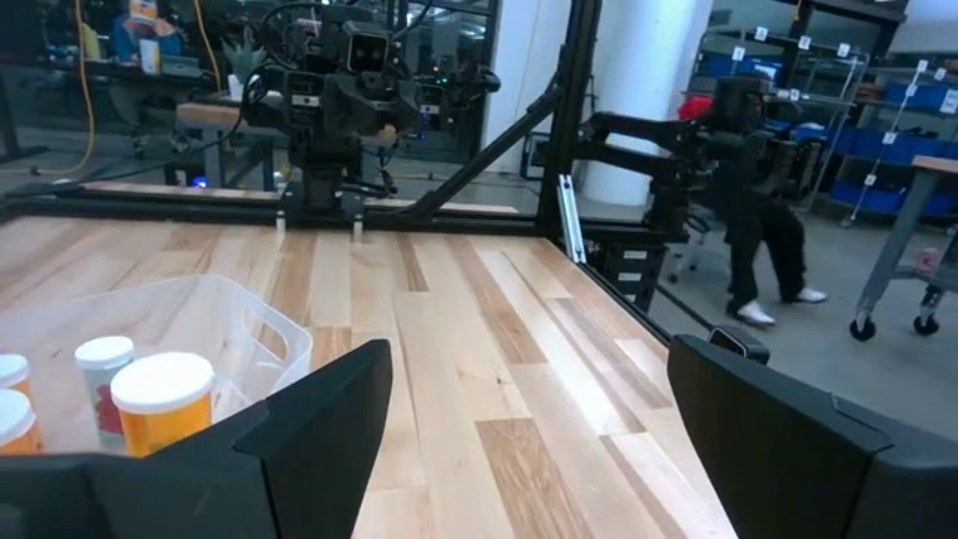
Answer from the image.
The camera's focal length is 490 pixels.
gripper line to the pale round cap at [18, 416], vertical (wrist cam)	77 millimeters down
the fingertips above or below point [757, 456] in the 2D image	above
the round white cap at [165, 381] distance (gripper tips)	224 millimeters
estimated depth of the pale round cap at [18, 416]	214 millimeters
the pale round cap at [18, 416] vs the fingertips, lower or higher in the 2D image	lower
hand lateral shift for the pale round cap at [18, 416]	217 millimeters left
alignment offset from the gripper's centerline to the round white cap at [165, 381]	174 millimeters left / 80 millimeters down
